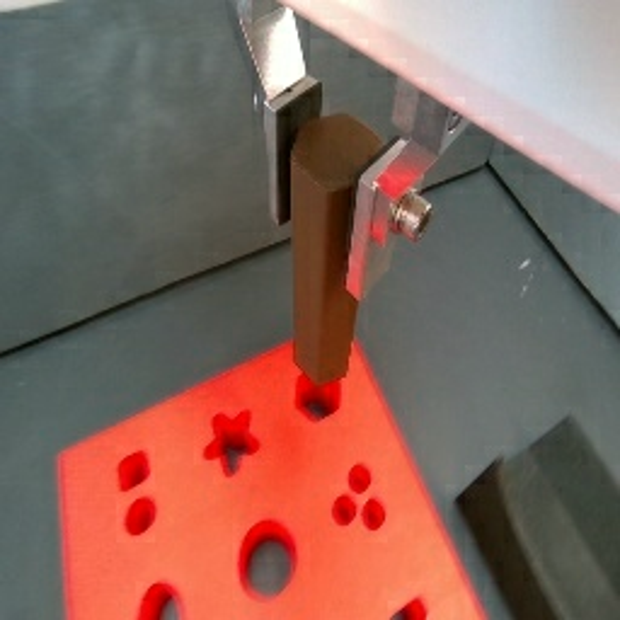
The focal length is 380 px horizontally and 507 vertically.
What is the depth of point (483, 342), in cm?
37.9
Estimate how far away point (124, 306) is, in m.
0.38
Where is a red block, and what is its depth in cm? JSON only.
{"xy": [153, 509], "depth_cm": 26.5}
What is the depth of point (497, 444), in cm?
33.3
